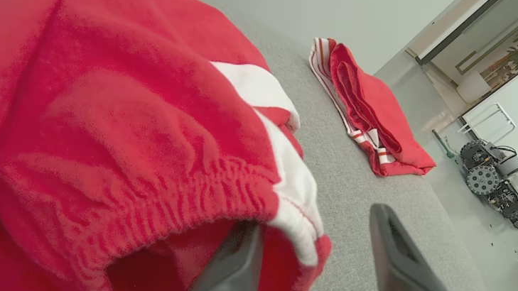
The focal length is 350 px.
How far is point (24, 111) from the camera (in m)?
0.101
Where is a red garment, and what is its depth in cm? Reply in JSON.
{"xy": [378, 128], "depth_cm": 40.3}
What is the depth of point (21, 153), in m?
0.095
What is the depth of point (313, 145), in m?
0.315
